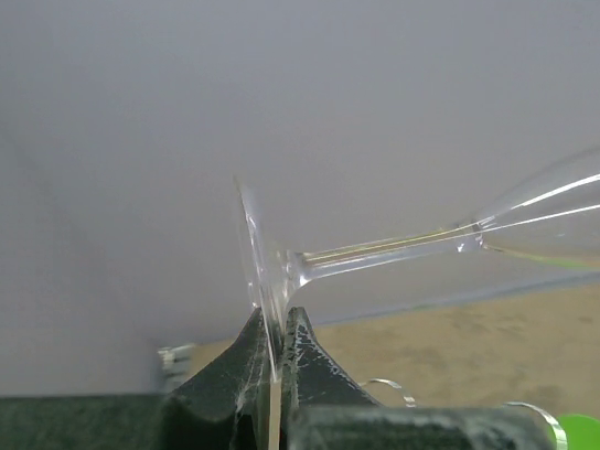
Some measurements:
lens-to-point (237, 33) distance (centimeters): 47.2
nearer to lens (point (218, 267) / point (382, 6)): point (382, 6)
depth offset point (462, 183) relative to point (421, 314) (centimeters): -14.4
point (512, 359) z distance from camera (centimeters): 68.9
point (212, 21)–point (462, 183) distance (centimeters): 40.6
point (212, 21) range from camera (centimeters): 46.1
